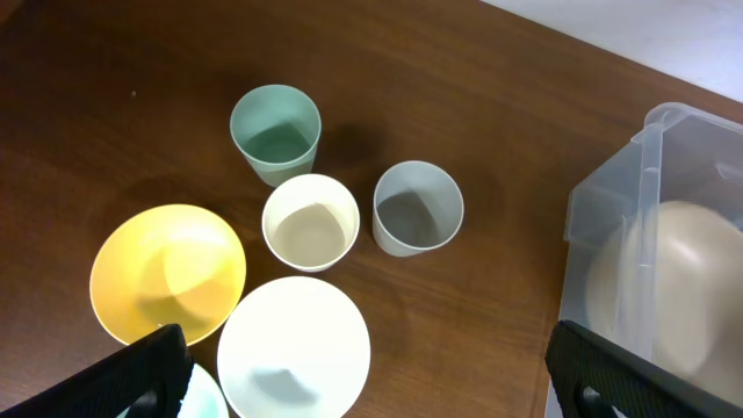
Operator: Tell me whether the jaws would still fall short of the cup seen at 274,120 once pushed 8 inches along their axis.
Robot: yes
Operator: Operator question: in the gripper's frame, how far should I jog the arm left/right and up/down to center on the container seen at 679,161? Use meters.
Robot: 0.290 meters to the right; 0.042 meters down
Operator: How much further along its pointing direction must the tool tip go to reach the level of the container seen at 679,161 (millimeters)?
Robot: 266 millimeters
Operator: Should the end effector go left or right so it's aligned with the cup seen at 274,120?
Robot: left
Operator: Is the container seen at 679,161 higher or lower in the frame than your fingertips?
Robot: higher
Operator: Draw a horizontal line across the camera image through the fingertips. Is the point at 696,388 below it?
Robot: yes
